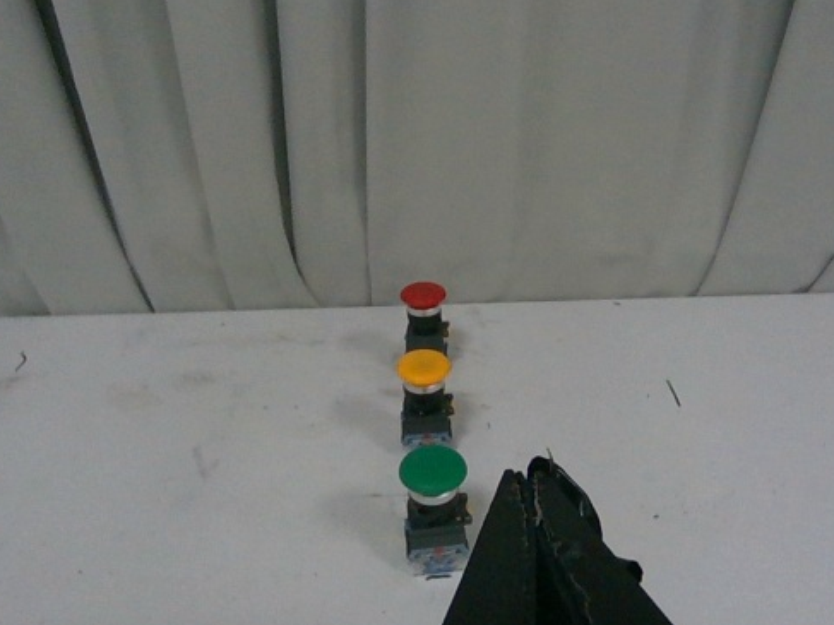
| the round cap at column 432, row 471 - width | 1.5 inches. |
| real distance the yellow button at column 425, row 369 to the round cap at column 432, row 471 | 4.1 inches. |
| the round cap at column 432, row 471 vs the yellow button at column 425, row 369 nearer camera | The round cap. |
